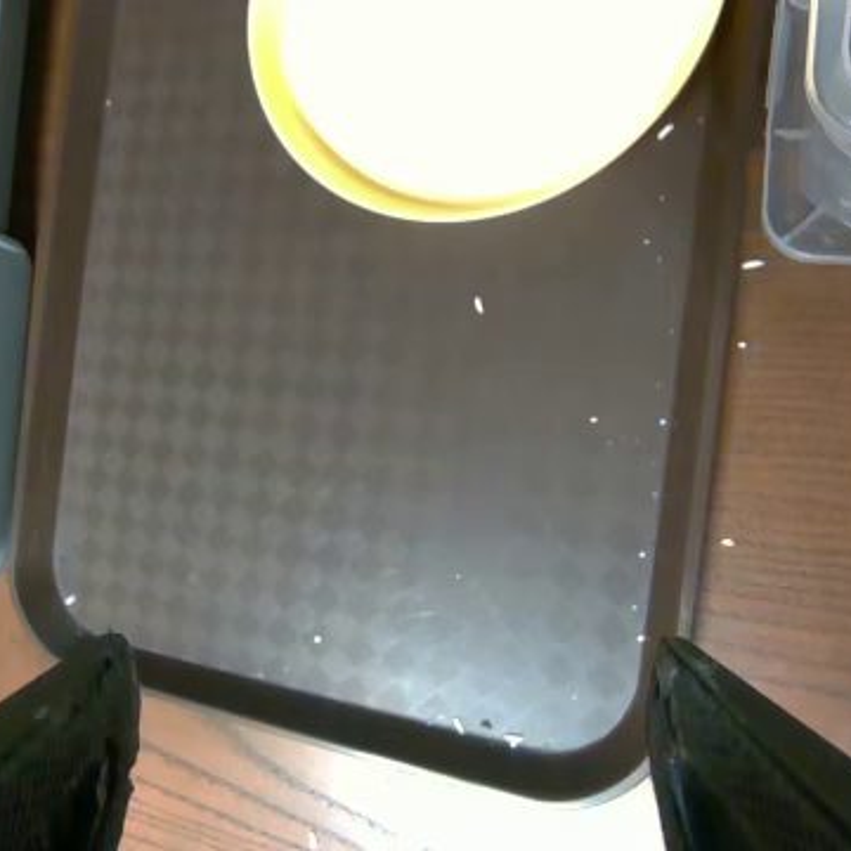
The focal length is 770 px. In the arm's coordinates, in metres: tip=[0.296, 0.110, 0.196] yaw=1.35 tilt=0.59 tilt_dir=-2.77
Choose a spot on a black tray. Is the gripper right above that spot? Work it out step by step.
Black tray: pixel (367, 481)
Going straight down, the gripper lands at: (578, 547)
Error right in the image ≈ -0.084 m
Error up in the image ≈ 0.023 m
Image right, in the arm's axes = (cos(yaw), sin(yaw)) = (cos(1.35), sin(1.35)) = (0.219, 0.976)
Image up, in the arm's axes = (-sin(yaw), cos(yaw)) = (-0.976, 0.219)
Move = error right × image right + error up × image up = -0.084 × (0.219, 0.976) + 0.023 × (-0.976, 0.219) = (-0.041, -0.077) m
Goal = tip + move = (0.296, 0.110) + (-0.041, -0.077) = (0.255, 0.033) m
Distance to move = √((-0.041)² + (-0.077)²) = 0.087 m
Lined up (within 0.02 m)? 0.087 ≥ 0.02, so no
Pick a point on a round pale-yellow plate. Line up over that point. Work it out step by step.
Round pale-yellow plate: pixel (450, 105)
Going straight down, the gripper lands at: (578, 547)
Error right in the image ≈ -0.047 m
Error up in the image ≈ 0.173 m
Image right, in the arm's axes = (cos(yaw), sin(yaw)) = (cos(1.35), sin(1.35)) = (0.219, 0.976)
Image up, in the arm's axes = (-sin(yaw), cos(yaw)) = (-0.976, 0.219)
Move = error right × image right + error up × image up = -0.047 × (0.219, 0.976) + 0.173 × (-0.976, 0.219) = (-0.179, -0.008) m
Goal = tip + move = (0.296, 0.110) + (-0.179, -0.008) = (0.117, 0.102) m
Distance to move = √((-0.179)² + (-0.008)²) = 0.179 m
Lined up before the move (within 0.02 m)? 0.179 ≥ 0.02, so no
